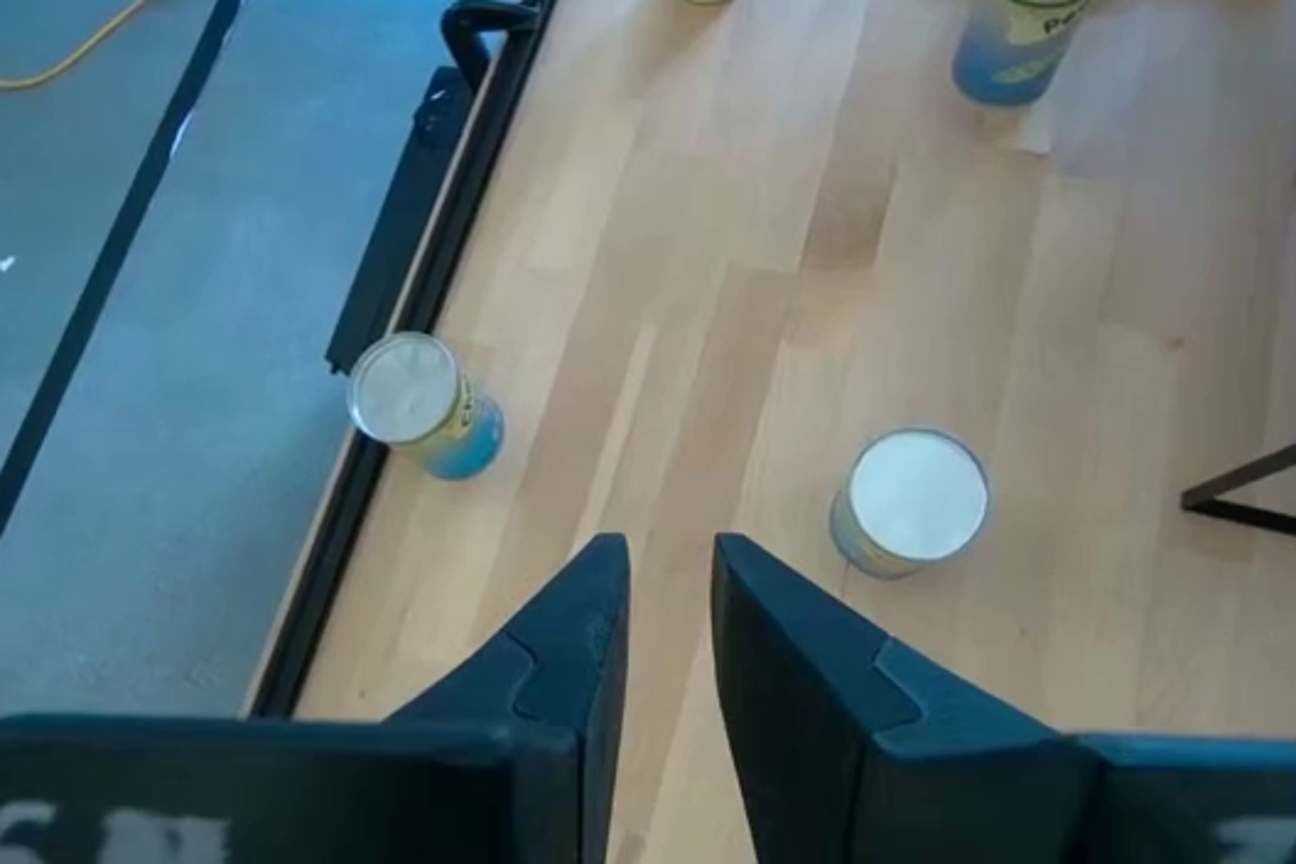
In the real world, how wide is the blue-labelled can at (420, 408)?
6.0 cm

What's your best estimate of how long the blue-labelled can at (420, 408) is?
10.8 cm

If I'm looking through this camera, how far away is the blue-labelled can at (420, 408)?
45.6 cm

Say how far the blue-labelled can at (420, 408) is from the white-topped can at (911, 504).
26.9 cm

At what distance from the camera does the white-topped can at (911, 504) appear?
39.6 cm

